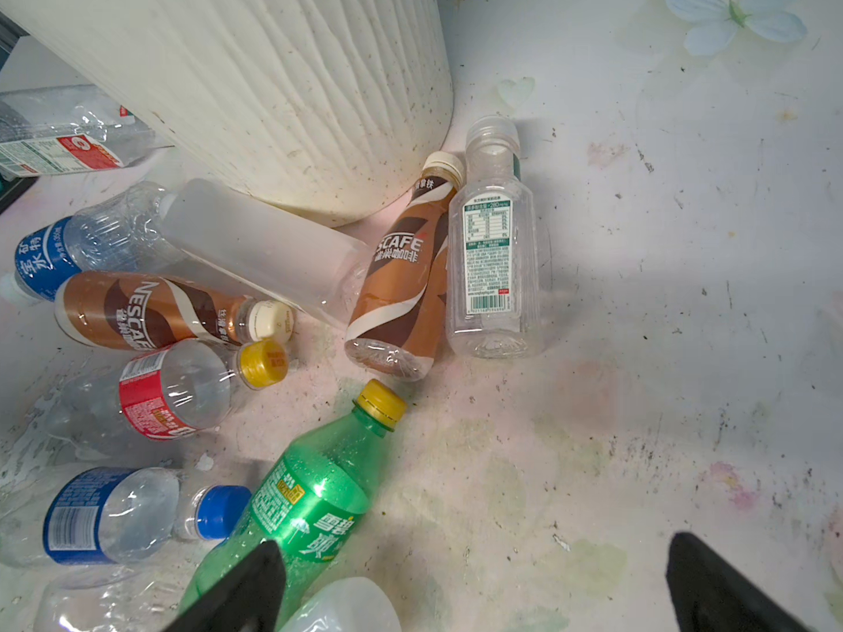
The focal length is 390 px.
**If a robot that mixes up left and right were told to grab the one on the right in this view, which of the white butterfly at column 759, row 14 or the brown-labelled bottle at column 136, row 311 would it grab?
Options: the brown-labelled bottle | the white butterfly**
the brown-labelled bottle

**Which side of the white butterfly, left or right in the camera view, faces away from the brown-labelled bottle at column 136, row 311?
Options: left | right**
right

**Of the gripper's right or left sides in the wrist camera view, which one lacks the green bottle at column 313, row 496?
Options: left | right**
right

**If you crop this photo a little at a time from the top edge, which of the brown-labelled bottle at column 136, row 311 or the white butterfly gets cut off first?
Options: the brown-labelled bottle | the white butterfly**
the white butterfly

**If the only one of the green bottle at column 313, row 496 and the white butterfly left unmoved is the one nearest the lens, is the green bottle at column 313, row 496 left unmoved?
Options: no | yes**
yes

